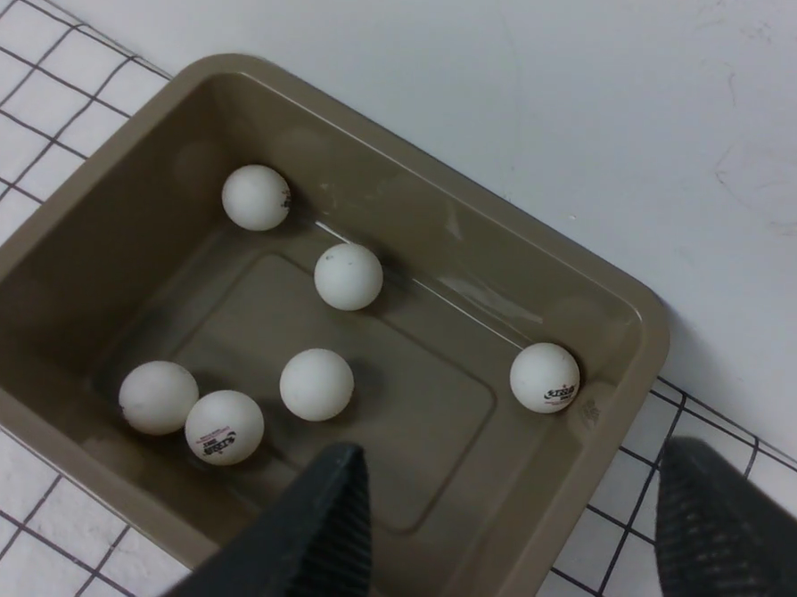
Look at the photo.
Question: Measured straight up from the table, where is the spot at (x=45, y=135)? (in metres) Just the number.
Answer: 0.000

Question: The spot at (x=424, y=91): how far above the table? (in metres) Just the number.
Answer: 0.146

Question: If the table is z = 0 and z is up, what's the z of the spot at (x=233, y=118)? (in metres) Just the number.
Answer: 0.061

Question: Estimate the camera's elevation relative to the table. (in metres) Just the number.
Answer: 0.461

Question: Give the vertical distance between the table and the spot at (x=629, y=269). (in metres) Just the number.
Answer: 0.096

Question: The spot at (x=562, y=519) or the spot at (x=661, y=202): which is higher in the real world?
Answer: spot at (x=661, y=202)

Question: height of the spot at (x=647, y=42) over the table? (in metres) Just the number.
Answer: 0.248

